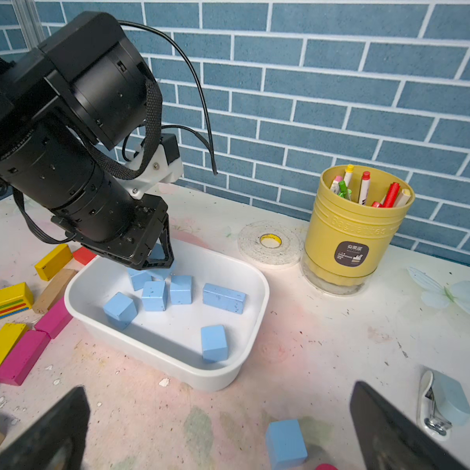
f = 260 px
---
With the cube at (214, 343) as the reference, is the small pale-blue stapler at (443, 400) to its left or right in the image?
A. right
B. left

A.

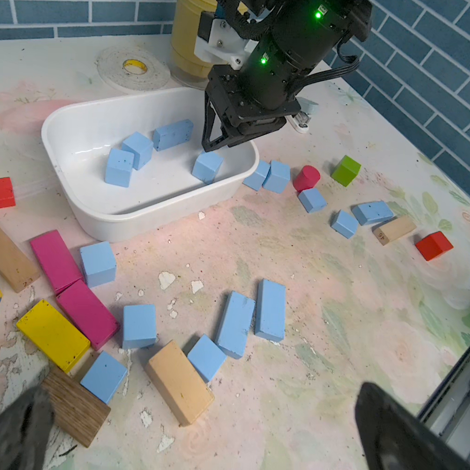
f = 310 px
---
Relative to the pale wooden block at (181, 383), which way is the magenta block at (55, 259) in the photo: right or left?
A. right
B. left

B.

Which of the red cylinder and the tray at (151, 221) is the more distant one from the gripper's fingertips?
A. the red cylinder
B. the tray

A.

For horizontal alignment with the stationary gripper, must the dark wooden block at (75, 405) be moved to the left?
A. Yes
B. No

B.

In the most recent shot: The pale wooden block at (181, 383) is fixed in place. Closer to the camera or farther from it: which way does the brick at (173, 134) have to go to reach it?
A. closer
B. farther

A.

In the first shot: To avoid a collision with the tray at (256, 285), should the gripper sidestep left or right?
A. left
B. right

A.

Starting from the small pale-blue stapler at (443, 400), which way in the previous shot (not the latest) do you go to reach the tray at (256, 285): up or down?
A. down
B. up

B.

